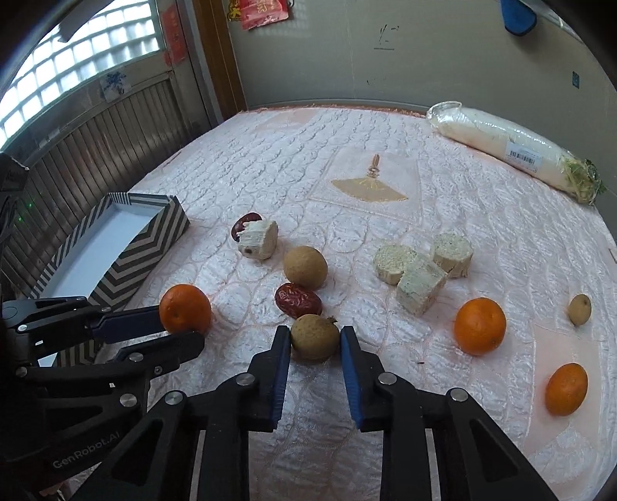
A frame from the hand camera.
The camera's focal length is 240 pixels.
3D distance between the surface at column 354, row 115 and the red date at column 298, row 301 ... 417 millimeters
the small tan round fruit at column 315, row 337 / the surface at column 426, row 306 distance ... 65 millimeters
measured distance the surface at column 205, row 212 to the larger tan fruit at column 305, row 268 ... 148 millimeters
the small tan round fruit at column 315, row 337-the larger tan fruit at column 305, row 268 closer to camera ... the small tan round fruit
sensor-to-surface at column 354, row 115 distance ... 379 millimeters
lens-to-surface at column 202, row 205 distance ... 234 millimeters
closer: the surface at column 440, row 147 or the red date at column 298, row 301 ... the red date at column 298, row 301
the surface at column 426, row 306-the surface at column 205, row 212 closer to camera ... the surface at column 426, row 306
